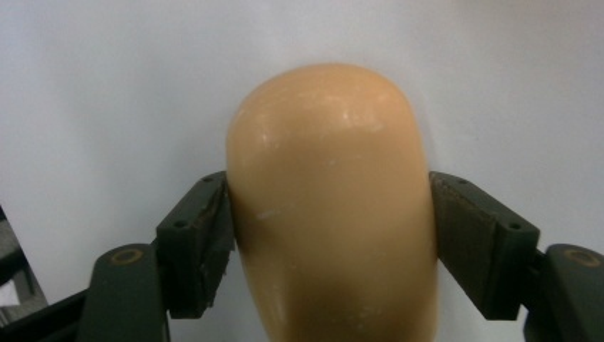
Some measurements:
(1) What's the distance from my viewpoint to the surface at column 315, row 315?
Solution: The camera is 83 mm from the surface at column 315, row 315.
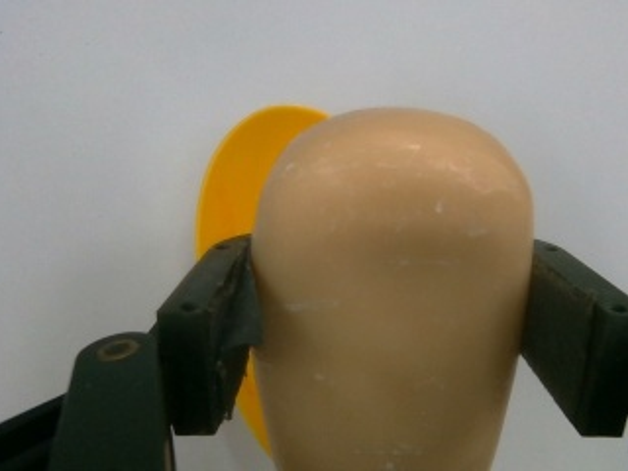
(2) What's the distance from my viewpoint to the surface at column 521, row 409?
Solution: The camera is 174 mm from the surface at column 521, row 409.
